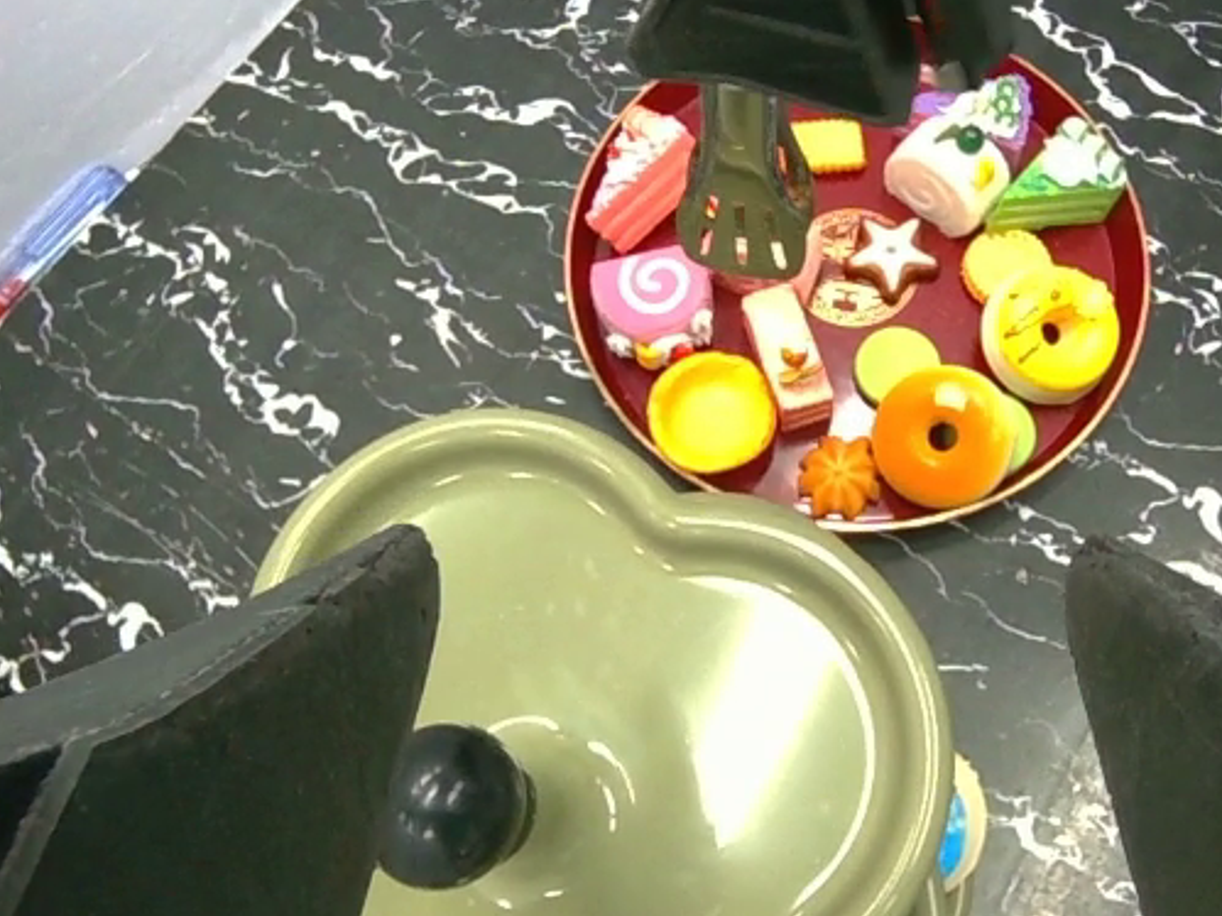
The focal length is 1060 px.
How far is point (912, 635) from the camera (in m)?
0.254
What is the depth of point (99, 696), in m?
0.086
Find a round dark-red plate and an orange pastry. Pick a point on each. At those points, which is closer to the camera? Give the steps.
Round dark-red plate: at (1098, 248), depth ≈ 57.0 cm
Orange pastry: at (939, 429), depth ≈ 51.2 cm
Compare the depths: 51.2 < 57.0
Answer: orange pastry
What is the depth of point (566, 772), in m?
0.254
